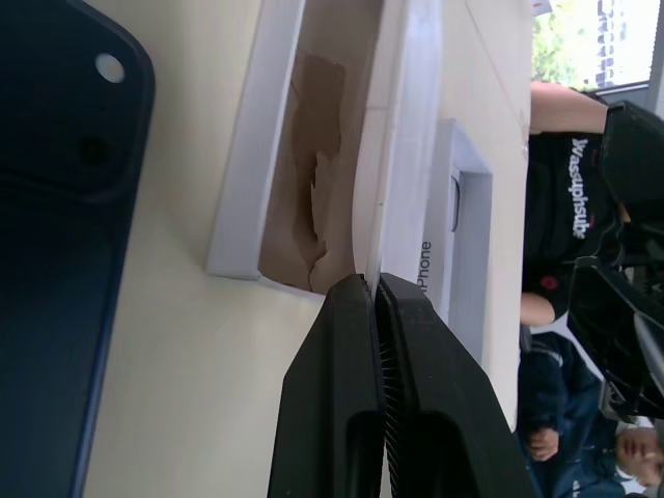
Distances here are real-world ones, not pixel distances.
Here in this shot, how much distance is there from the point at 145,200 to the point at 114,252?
0.02 m

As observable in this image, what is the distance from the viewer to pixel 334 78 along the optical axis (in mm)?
163

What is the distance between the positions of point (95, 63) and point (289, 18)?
75 mm

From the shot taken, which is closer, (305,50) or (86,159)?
(86,159)

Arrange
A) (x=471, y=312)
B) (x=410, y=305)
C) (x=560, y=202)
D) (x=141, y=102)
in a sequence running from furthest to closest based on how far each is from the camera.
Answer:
(x=560, y=202)
(x=471, y=312)
(x=141, y=102)
(x=410, y=305)

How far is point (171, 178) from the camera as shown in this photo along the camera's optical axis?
0.378ft

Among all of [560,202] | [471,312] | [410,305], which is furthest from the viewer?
[560,202]

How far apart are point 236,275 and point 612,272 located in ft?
0.49

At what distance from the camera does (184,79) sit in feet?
0.39

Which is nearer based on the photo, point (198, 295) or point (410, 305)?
point (410, 305)

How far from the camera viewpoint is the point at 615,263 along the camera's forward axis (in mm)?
173

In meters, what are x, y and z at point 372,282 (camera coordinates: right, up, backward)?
(0.009, -0.007, -0.092)

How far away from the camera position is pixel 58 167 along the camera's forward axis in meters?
0.09

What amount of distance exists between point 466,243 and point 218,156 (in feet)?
0.80

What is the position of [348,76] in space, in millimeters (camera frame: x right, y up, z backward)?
(6, 72, -169)

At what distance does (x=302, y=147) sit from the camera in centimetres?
15.2

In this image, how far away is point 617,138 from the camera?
159 millimetres

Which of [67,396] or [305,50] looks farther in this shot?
[305,50]

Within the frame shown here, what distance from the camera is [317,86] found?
15.6 cm

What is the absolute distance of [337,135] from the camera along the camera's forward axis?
0.543 ft

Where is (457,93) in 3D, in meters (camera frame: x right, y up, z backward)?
(0.092, 0.117, -0.303)

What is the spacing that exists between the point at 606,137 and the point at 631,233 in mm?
41

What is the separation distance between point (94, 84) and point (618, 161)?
7.00 inches
